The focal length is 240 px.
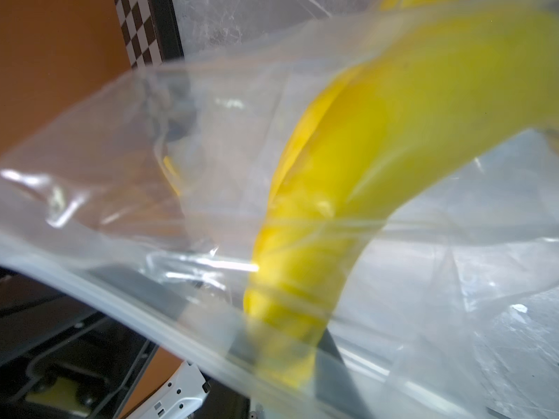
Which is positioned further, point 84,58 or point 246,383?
point 84,58

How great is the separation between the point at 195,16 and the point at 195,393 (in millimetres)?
572

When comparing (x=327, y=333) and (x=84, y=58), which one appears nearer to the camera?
(x=327, y=333)

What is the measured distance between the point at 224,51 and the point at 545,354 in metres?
0.501

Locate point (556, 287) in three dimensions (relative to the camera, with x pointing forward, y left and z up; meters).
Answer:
(0.188, -0.227, -0.060)

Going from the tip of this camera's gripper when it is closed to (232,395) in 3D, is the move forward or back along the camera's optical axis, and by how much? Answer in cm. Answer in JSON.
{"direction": "back", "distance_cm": 3.2}

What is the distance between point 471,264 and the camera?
8.82 inches

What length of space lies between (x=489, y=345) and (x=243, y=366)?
0.284 metres

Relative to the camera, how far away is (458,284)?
0.773ft

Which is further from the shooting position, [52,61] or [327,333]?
[52,61]

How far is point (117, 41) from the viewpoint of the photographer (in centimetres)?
55.9

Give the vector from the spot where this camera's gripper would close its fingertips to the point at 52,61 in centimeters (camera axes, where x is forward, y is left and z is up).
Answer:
(38.8, 46.5, 33.2)

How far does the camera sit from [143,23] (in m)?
0.432

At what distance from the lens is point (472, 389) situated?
0.833 ft

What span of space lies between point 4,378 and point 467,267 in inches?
12.30

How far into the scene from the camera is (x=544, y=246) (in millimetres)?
186

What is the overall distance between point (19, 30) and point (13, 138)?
0.191 m

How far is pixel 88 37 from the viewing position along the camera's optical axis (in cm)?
52.1

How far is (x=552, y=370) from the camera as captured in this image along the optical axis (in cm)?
20.5

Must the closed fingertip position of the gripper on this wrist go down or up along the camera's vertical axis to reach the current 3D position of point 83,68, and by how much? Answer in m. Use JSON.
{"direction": "up", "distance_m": 0.337}

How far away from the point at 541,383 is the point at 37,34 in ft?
2.936

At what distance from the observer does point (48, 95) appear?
19.02 inches

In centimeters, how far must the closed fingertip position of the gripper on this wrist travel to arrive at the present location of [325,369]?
2.6

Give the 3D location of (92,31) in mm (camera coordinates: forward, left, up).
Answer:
(525, 415, 370)

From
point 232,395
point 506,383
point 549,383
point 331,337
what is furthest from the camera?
point 506,383

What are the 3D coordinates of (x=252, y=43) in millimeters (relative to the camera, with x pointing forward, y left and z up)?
(325, 38, 217)

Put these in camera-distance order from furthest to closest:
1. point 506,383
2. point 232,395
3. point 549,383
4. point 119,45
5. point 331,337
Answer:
point 119,45 > point 506,383 > point 549,383 > point 331,337 > point 232,395
